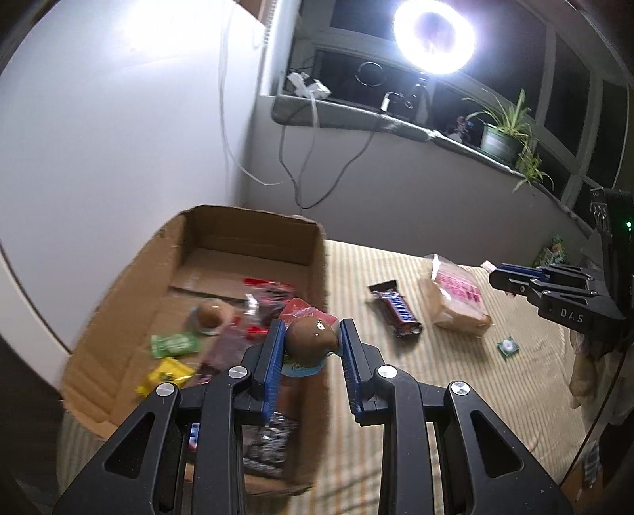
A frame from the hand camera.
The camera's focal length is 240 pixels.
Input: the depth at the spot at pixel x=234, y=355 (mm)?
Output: The spot at pixel x=234, y=355 sits about 165 millimeters away.
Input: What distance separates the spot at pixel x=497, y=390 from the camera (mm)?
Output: Roughly 195 millimeters from the viewpoint.
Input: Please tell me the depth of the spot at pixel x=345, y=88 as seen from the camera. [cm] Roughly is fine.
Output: That's 112 centimeters.
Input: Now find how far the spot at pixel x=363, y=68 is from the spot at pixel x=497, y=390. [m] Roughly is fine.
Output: 1.49 meters or so.
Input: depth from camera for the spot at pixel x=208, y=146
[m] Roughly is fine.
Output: The depth is 0.36 meters.
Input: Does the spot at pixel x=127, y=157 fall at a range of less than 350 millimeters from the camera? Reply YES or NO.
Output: YES
